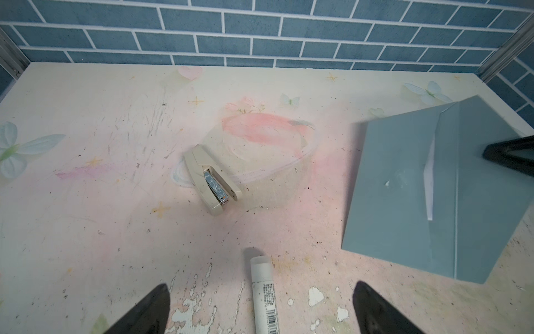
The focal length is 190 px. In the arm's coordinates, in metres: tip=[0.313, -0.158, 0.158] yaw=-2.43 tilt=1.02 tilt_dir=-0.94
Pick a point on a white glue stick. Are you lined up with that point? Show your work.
White glue stick: pixel (266, 313)
Where the gripper would land if lowered straight down: (241, 299)
Error right in the picture ≈ 0.024 m
Error up in the picture ≈ -0.013 m
Picture right, in the arm's axes = (cos(yaw), sin(yaw)) = (cos(-2.43), sin(-2.43)) = (-0.757, -0.653)
Picture up, in the arm's axes = (-sin(yaw), cos(yaw)) = (0.653, -0.757)
Move = error right × picture right + error up × picture up = 0.024 × (-0.757, -0.653) + (-0.013) × (0.653, -0.757) = (-0.027, -0.006) m
Target = tip + move = (0.313, -0.158) + (-0.027, -0.006) = (0.286, -0.164) m
Length of the move = √((-0.027)² + (-0.006)²) = 0.028 m
Lined up (within 0.02 m)? 0.028 ≥ 0.02, so no
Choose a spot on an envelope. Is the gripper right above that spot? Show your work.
Envelope: pixel (440, 205)
Where the gripper would land if lowered straight down: (241, 299)
Error right in the picture ≈ 0.245 m
Error up in the picture ≈ 0.093 m
Picture right, in the arm's axes = (cos(yaw), sin(yaw)) = (cos(-2.43), sin(-2.43)) = (-0.757, -0.653)
Picture up, in the arm's axes = (-sin(yaw), cos(yaw)) = (0.653, -0.757)
Move = error right × picture right + error up × picture up = 0.245 × (-0.757, -0.653) + 0.093 × (0.653, -0.757) = (-0.125, -0.230) m
Target = tip + move = (0.313, -0.158) + (-0.125, -0.230) = (0.188, -0.388) m
Length of the move = √((-0.125)² + (-0.230)²) = 0.262 m
Lined up (within 0.02 m)? 0.262 ≥ 0.02, so no
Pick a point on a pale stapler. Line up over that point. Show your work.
Pale stapler: pixel (214, 183)
Where the gripper would land if lowered straight down: (241, 299)
Error right in the picture ≈ -0.047 m
Error up in the picture ≈ 0.131 m
Picture right, in the arm's axes = (cos(yaw), sin(yaw)) = (cos(-2.43), sin(-2.43)) = (-0.757, -0.653)
Picture up, in the arm's axes = (-sin(yaw), cos(yaw)) = (0.653, -0.757)
Move = error right × picture right + error up × picture up = -0.047 × (-0.757, -0.653) + 0.131 × (0.653, -0.757) = (0.121, -0.068) m
Target = tip + move = (0.313, -0.158) + (0.121, -0.068) = (0.434, -0.226) m
Length of the move = √(0.121² + (-0.068)²) = 0.139 m
Already lined up (within 0.02 m)? 0.139 ≥ 0.02, so no
